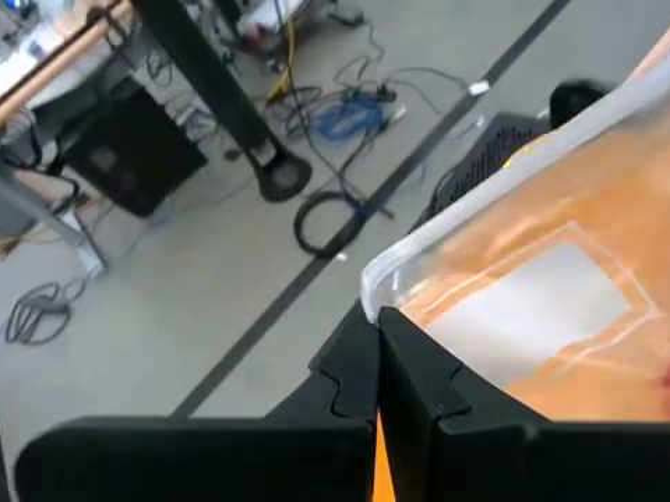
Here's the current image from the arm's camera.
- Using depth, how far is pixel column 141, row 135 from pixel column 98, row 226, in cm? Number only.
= 79
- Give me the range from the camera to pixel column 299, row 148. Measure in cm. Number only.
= 215
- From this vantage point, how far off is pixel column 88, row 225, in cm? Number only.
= 252
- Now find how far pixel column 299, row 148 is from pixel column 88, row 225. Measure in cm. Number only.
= 131
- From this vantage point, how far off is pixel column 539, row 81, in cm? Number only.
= 178
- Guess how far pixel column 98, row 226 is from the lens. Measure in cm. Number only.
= 256
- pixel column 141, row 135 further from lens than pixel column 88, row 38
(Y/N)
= Y
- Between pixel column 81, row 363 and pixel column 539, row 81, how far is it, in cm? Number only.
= 225
